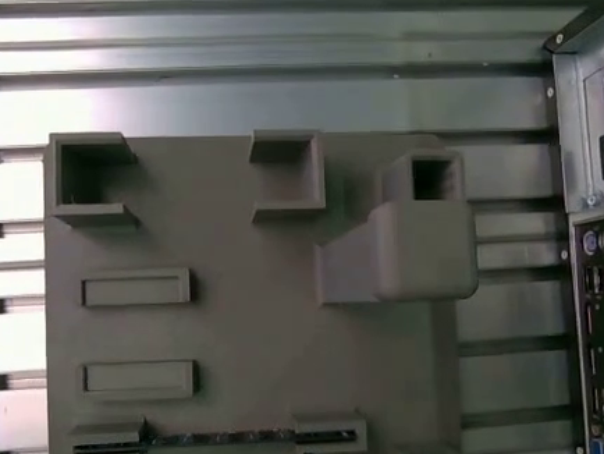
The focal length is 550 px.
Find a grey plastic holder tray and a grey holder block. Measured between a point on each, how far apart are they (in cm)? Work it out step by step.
Grey plastic holder tray: pixel (251, 288), depth ~ 29.0 cm
Grey holder block: pixel (291, 156), depth ~ 28.1 cm
Difference in the image plane ~ 7.0 cm
Depth difference = 29.0 - 28.1 = 0.9 cm
Straight-line distance = sqrt(difference in the image plane**2 + depth difference**2) = sqrt(7.0**2 + 0.9**2) = 7.1 cm
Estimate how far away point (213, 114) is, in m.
0.30
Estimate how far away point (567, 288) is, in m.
0.31
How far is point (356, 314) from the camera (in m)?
0.29
